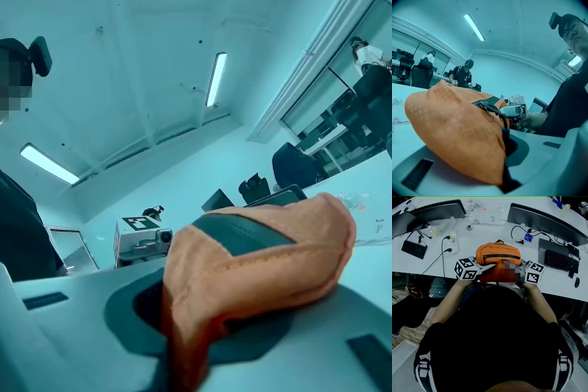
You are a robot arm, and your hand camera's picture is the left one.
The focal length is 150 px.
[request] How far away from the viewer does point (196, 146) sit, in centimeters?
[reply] approximately 367.4 cm
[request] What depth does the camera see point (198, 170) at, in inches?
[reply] approximately 136.2 in
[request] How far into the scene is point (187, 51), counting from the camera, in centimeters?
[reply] approximately 185.6 cm
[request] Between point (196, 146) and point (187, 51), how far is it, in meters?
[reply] approximately 2.184 m
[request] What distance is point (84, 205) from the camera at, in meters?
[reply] approximately 3.064 m
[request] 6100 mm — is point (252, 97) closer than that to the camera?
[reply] yes
